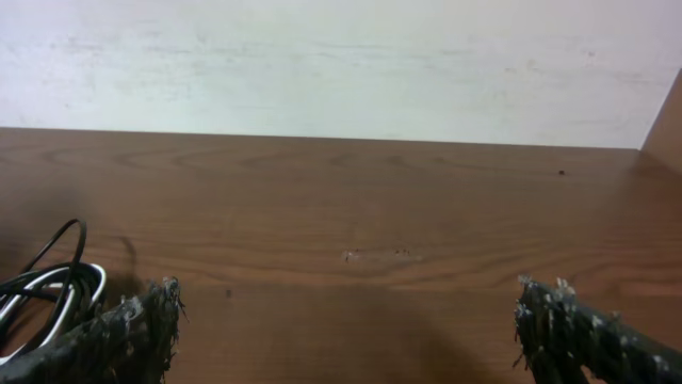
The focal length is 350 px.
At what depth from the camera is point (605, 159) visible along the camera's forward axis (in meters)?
0.585

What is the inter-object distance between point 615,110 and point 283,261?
62.1cm

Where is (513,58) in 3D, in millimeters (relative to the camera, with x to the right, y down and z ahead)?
(280, -211, 549)

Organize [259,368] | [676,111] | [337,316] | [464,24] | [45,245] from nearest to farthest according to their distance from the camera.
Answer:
[259,368]
[337,316]
[45,245]
[464,24]
[676,111]

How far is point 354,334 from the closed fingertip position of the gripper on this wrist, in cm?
20.4

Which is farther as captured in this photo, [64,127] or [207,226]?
[64,127]

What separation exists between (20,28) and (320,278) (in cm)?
61.6

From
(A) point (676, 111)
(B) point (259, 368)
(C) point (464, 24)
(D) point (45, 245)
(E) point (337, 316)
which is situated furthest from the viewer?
(A) point (676, 111)

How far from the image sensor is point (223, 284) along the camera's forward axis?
0.320 m

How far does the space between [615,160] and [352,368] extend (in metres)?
0.599

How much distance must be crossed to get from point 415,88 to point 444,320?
1.308 ft

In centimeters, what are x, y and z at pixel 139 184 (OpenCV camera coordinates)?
(-26.8, -0.8, 46.4)

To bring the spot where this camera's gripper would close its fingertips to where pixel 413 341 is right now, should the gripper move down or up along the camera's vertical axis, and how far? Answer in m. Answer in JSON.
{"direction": "down", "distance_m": 0.086}

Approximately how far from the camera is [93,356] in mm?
68

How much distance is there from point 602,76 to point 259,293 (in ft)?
2.069

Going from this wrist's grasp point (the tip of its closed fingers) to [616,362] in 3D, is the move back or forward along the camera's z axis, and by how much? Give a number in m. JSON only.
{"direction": "back", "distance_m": 0.032}

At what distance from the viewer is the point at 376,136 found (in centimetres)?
61.8

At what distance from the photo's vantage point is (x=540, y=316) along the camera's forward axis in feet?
0.266

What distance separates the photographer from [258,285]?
12.66 inches

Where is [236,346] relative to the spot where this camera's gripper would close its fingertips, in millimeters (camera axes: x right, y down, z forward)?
(-79, 86, 172)

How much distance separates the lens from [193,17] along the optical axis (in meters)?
0.523

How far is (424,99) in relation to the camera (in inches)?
23.00

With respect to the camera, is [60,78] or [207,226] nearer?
[207,226]

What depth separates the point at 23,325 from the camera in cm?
27.4

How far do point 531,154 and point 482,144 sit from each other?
8.2 centimetres

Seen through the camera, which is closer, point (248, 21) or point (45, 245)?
point (45, 245)

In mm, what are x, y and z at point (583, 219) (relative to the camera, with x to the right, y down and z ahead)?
(310, 37, 433)
